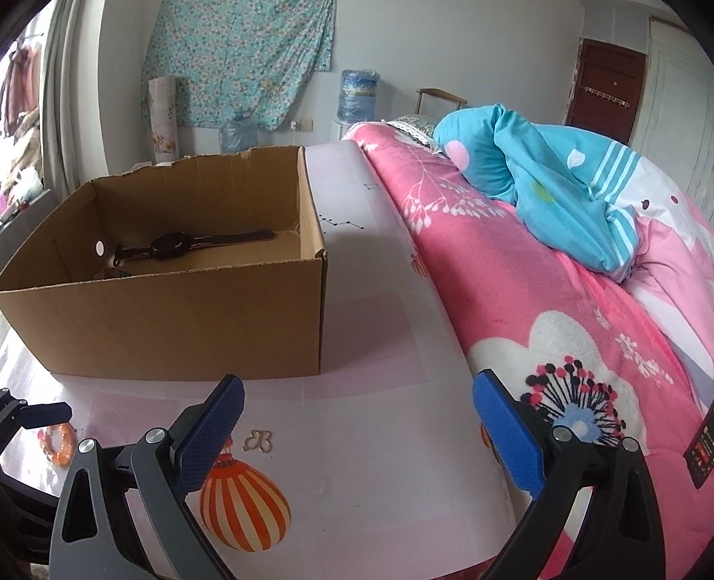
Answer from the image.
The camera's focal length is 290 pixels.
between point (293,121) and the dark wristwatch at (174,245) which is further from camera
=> Point (293,121)
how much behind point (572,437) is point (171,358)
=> 4.3 in
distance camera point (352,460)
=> 6.5 in
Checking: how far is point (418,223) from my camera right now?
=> 15.6 in
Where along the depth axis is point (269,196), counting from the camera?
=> 12.5 in
